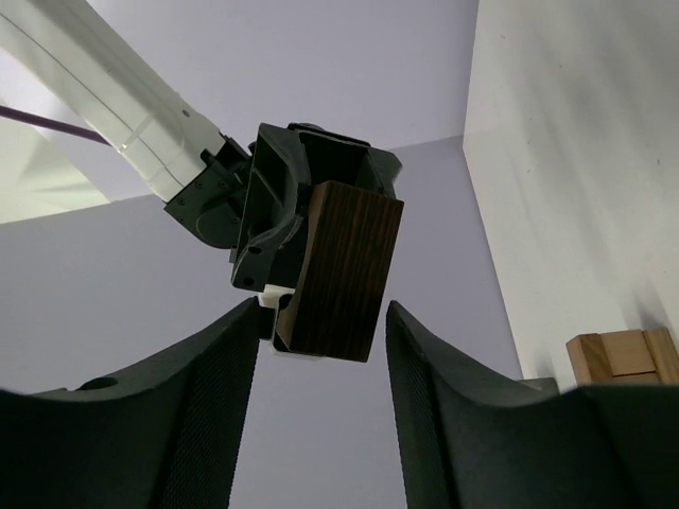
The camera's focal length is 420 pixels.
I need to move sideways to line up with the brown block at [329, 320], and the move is 0.3 centimetres to the right.
